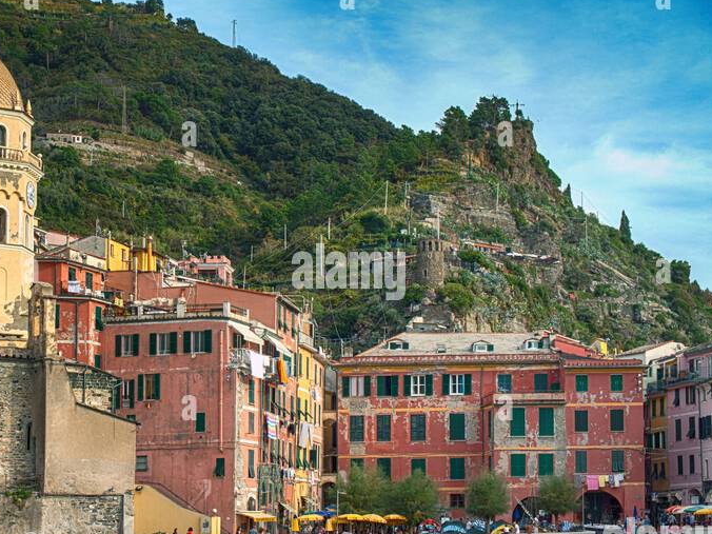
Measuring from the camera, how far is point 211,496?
69.2m

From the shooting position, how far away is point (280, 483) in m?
75.7

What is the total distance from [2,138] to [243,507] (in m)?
20.9

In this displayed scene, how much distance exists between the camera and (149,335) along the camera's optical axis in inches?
2817

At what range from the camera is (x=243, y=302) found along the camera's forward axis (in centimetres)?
7827

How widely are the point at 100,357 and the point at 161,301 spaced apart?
5.90m

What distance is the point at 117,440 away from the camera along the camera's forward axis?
56864 millimetres

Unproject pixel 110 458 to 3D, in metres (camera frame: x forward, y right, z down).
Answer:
(56.53, -9.59, 7.47)

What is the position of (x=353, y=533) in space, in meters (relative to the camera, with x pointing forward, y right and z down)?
(78.21, -0.14, 14.38)

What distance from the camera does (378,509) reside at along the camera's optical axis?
78.9 m

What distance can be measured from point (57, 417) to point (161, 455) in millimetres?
15401

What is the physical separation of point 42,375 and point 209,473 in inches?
613

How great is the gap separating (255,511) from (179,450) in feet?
15.9

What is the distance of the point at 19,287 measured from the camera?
205 feet

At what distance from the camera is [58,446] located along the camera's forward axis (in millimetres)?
55165

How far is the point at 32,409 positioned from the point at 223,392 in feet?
50.1

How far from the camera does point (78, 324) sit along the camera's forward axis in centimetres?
7225

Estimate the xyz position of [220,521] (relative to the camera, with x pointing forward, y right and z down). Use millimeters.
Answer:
(68567, -6407, 12061)
